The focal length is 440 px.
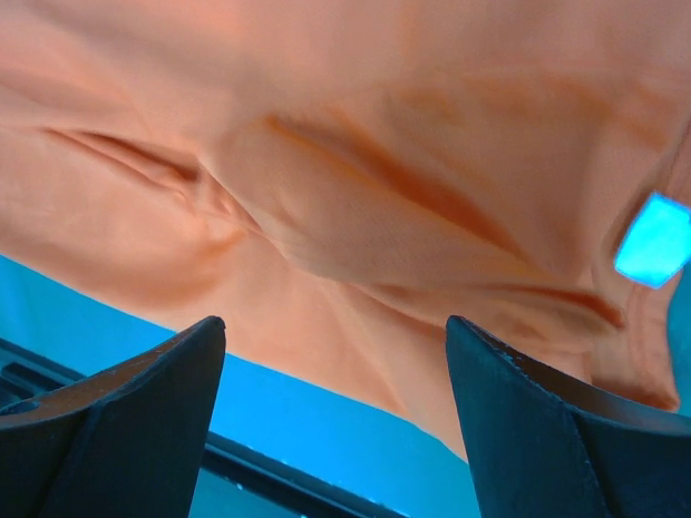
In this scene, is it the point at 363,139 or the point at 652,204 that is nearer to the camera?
the point at 652,204

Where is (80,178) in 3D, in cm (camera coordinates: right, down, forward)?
(-15.3, -4.7, 25.1)

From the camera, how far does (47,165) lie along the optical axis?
0.859 ft

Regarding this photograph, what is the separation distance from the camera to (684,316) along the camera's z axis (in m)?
0.153

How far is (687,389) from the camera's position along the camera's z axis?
0.160m

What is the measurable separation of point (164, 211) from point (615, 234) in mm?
207

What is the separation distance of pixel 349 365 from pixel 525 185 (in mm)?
120

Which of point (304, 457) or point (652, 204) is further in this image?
point (304, 457)

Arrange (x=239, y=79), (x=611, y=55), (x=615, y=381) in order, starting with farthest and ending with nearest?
(x=239, y=79)
(x=615, y=381)
(x=611, y=55)

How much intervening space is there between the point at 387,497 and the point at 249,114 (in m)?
0.219

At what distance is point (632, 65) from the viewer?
5.42 inches

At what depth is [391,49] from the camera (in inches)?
6.52

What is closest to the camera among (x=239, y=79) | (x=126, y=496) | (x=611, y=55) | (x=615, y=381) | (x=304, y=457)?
(x=126, y=496)

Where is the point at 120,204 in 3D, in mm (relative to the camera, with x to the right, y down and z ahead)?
(-127, -31, 245)

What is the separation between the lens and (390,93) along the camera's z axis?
0.559 ft

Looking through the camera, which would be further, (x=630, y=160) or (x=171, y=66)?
(x=171, y=66)

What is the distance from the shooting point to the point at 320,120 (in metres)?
0.182

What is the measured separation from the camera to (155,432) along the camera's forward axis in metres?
0.092

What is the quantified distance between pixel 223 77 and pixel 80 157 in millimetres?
111

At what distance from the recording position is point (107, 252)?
27.0cm

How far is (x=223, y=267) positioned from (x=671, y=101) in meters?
0.199

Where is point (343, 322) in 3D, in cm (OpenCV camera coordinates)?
(-0.1, 3.1, 21.0)

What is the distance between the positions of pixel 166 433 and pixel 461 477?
174mm
